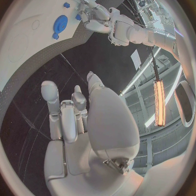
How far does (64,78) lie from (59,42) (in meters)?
0.596

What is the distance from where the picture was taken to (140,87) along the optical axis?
234.6 centimetres

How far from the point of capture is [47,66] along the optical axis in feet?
1.650

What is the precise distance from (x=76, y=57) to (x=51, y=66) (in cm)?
41.9

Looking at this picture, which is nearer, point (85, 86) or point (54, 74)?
point (54, 74)

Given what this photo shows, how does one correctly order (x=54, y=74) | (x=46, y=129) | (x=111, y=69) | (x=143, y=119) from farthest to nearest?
1. (x=143, y=119)
2. (x=111, y=69)
3. (x=54, y=74)
4. (x=46, y=129)

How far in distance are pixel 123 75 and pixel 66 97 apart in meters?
1.100

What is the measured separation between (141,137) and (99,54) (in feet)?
6.784

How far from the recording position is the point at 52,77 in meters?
0.569

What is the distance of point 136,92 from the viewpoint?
2679mm

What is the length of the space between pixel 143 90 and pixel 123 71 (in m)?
2.048

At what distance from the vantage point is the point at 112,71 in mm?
1026

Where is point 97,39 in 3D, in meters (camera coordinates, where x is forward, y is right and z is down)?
(0.744, 0.008, -0.751)

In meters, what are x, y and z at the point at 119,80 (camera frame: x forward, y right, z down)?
(1.131, 0.450, -0.293)

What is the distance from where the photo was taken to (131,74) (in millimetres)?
1112

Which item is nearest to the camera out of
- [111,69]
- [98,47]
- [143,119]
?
[98,47]

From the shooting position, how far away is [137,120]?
2.260m

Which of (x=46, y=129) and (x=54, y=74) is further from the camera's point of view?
(x=54, y=74)

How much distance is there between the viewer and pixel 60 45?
0.221m

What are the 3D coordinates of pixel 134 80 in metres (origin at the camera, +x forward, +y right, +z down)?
(2.160, 1.577, -0.603)

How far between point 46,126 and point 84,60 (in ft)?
3.063

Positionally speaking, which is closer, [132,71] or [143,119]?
[132,71]

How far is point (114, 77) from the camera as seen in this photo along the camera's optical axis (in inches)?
42.68
